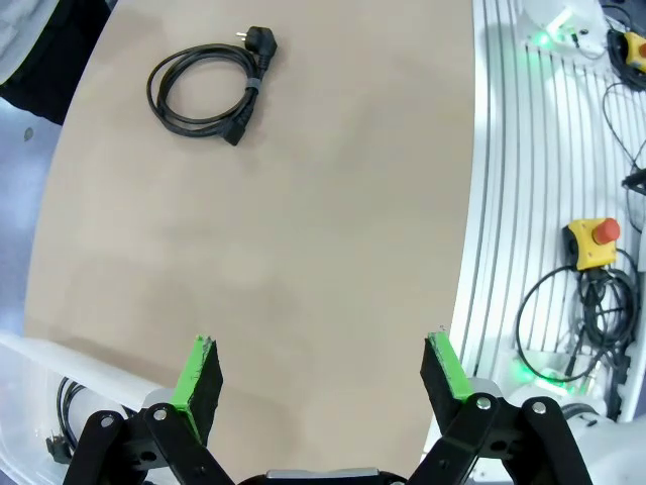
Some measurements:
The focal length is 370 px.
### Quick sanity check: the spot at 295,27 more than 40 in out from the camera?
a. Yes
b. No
b

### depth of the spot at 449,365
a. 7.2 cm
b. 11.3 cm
b

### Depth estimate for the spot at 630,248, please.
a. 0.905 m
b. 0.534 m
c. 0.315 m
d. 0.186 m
b

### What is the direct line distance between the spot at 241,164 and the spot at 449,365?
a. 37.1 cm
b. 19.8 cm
a

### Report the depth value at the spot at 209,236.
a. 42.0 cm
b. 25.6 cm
a

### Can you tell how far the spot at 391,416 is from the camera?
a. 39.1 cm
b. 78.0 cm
a

